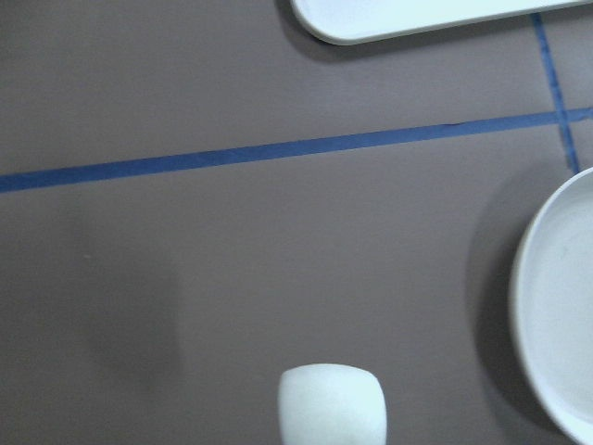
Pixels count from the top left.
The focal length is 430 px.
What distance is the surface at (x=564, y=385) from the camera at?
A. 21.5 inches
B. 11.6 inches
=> B.
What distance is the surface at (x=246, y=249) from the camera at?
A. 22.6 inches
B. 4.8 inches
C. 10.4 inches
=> C.
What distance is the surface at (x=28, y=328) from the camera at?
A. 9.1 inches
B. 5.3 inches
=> A.
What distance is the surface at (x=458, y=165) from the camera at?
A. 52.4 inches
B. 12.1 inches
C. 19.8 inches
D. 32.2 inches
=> B.
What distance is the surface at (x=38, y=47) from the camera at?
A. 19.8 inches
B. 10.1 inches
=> B.
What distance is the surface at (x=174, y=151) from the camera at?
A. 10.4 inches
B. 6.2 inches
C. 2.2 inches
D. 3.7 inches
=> A.
